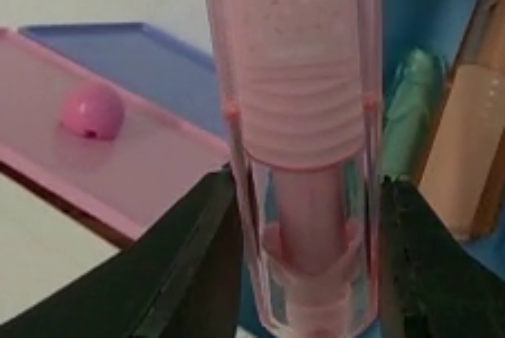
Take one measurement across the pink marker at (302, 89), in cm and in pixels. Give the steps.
Physical span ~ 2.5 cm
Edges: (222, 91), (379, 89)
Apparent span = sqrt((379 - 222)**2 + (91 - 89)**2) = 157 px
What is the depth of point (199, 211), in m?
0.128
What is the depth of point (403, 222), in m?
0.122
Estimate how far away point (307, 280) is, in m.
0.148
